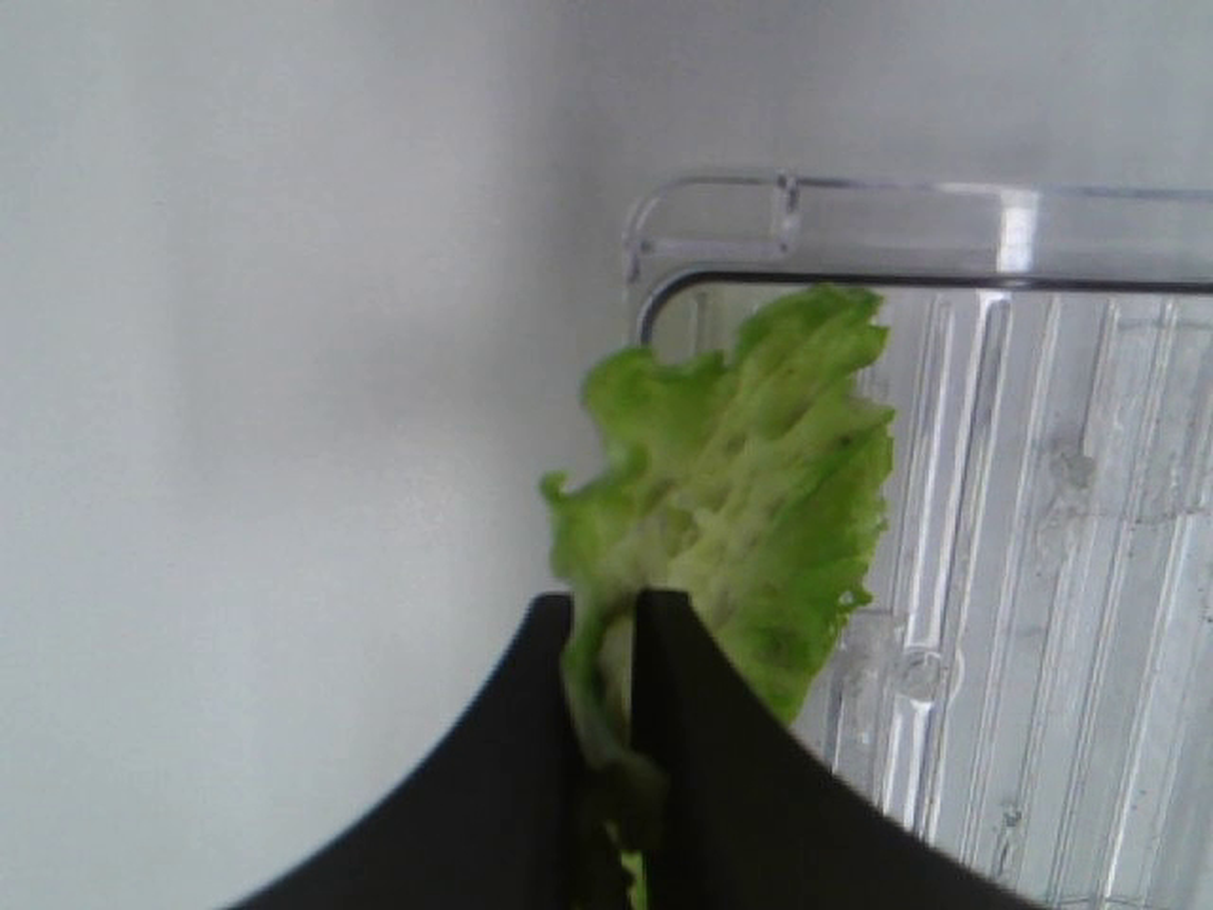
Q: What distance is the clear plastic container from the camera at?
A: Approximately 19.7 cm
